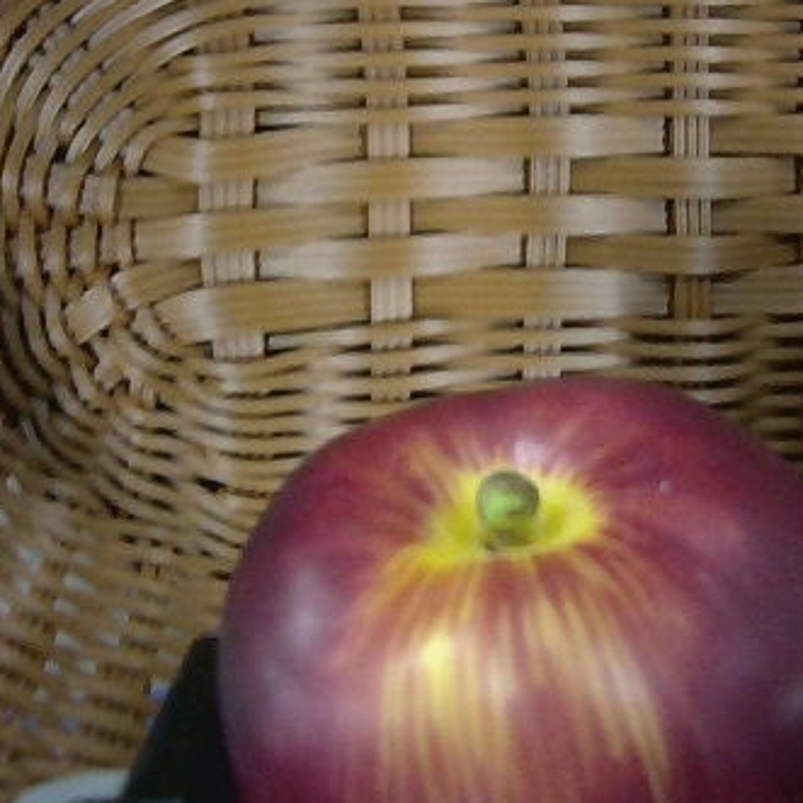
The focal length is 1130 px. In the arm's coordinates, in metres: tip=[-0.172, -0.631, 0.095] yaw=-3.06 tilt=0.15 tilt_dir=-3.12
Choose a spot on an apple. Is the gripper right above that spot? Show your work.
Apple: at (542, 612)
Going straight down, the gripper lands at: (446, 476)
Gap right in the image: about -0.008 m (as if seen from straight overhead; perspective puts the point's pixel right of the landing spot)
Gap up in the image: about 0.026 m (as if seen from straight overhead; perspective puts the point's pixel below the landing spot)
Image right, in the arm's axes = (cos(yaw), sin(yaw)) = (cos(-3.06), sin(-3.06)) = (-0.997, -0.082)
Image up, in the arm's axes = (-sin(yaw), cos(yaw)) = (0.082, -0.997)
Move = gap right * image right + gap up * image up = -0.008 * (-0.997, -0.082) + 0.026 * (0.082, -0.997) = (0.010, -0.025) m
Target = tip + move = (-0.172, -0.631) + (0.010, -0.025) = (-0.162, -0.656) m
Distance to move = sqrt(0.010^2 + (-0.025)^2) = 0.027 m
Lined up (within 0.02 m)? 0.027 >= 0.02, so no
